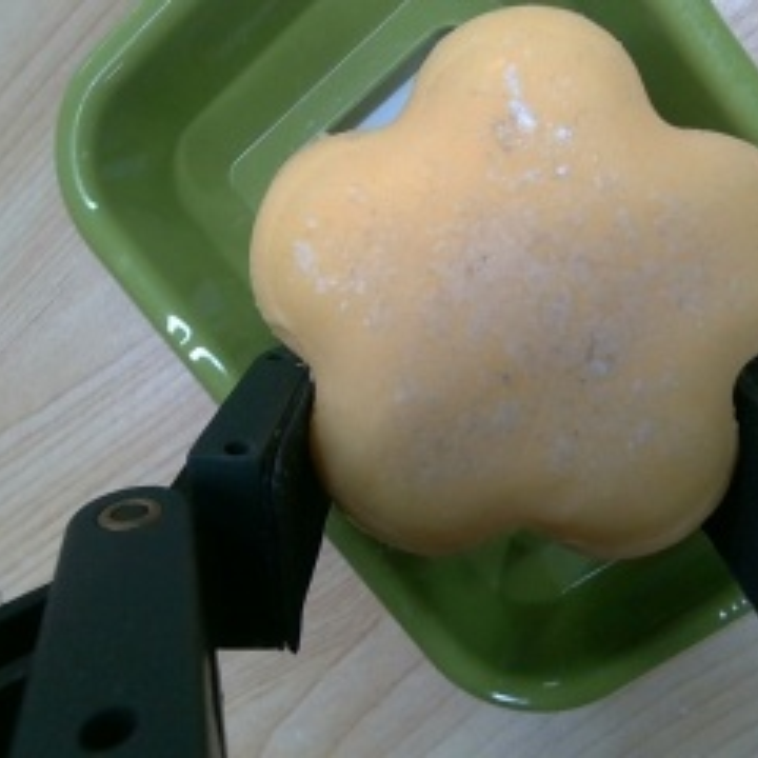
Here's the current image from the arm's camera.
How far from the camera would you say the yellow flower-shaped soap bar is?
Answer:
approximately 3.0 inches
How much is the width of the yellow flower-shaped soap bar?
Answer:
approximately 2.5 inches
